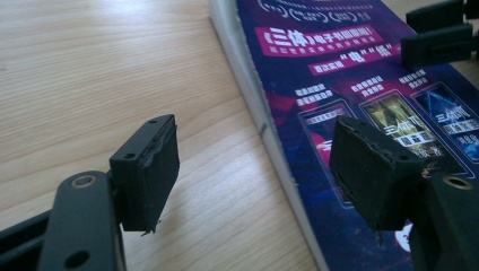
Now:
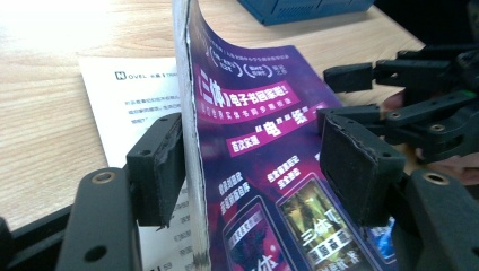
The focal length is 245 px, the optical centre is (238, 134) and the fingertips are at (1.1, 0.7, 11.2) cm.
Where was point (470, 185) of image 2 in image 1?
out of view
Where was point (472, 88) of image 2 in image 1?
out of view
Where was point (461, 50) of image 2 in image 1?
out of view
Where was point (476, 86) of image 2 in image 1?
out of view
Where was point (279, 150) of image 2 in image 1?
[363, 71]
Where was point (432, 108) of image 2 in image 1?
out of view
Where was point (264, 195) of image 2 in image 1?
[348, 99]
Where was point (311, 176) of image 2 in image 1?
[394, 92]
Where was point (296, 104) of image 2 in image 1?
[380, 42]
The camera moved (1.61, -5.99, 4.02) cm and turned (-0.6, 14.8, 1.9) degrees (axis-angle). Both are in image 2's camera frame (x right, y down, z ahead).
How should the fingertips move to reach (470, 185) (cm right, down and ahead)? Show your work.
In image 1: out of view, so can't triangulate
Depth by eye ≈ 19.3 cm
Right of the camera = (x − centre x) × depth ÷ focal length = (470 − 238) × 19.3 ÷ 245 = 18.3 cm
Down from the camera = (y − centre y) × depth ÷ focal length = (185 − 134) × 19.3 ÷ 245 = 4.0 cm
Offset = (right, down, depth) − fingertips = (18.3, 4.0, 19.3) − (1.1, 0.7, 11.2) = (17.2, 3.3, 8.1) cm
If I closed now, would that point be between the fingertips? no
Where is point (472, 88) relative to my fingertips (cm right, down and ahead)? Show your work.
In image 1: out of view, so can't triangulate
Depth by eye ≈ 14.2 cm
Right of the camera = (x − centre x) × depth ÷ focal length = (472 − 238) × 14.2 ÷ 245 = 13.6 cm
Down from the camera = (y − centre y) × depth ÷ focal length = (88 − 134) × 14.2 ÷ 245 = -2.7 cm
Offset = (right, down, depth) − fingertips = (13.6, -2.7, 14.2) − (1.1, 0.7, 11.2) = (12.5, -3.4, 3.0) cm
If I closed now, would that point be between the fingertips? no
